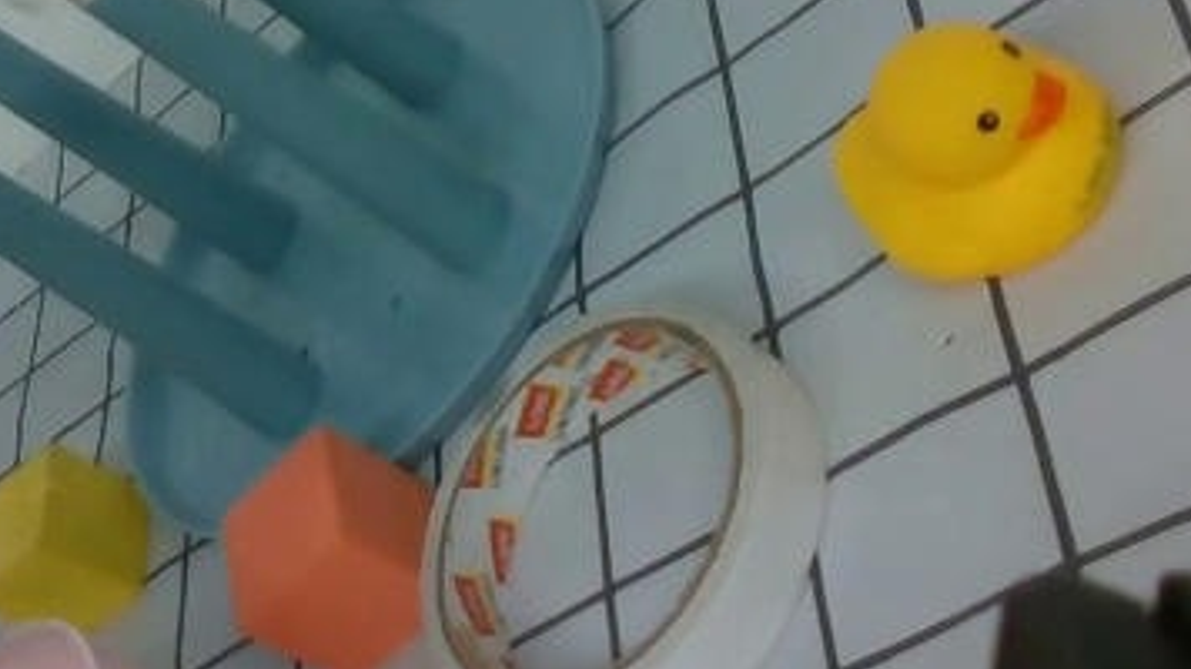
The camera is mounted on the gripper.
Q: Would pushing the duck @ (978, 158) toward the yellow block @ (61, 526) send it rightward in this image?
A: No.
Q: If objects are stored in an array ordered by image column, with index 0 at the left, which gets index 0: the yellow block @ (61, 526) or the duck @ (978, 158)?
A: The yellow block.
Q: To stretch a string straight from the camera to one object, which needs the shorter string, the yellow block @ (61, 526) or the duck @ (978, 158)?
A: The duck.
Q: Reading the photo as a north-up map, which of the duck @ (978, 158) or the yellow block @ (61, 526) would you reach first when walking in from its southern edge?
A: The yellow block.
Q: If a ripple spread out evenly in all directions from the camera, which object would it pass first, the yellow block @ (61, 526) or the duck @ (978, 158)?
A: The duck.
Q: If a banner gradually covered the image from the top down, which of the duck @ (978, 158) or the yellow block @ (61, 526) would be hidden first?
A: The duck.
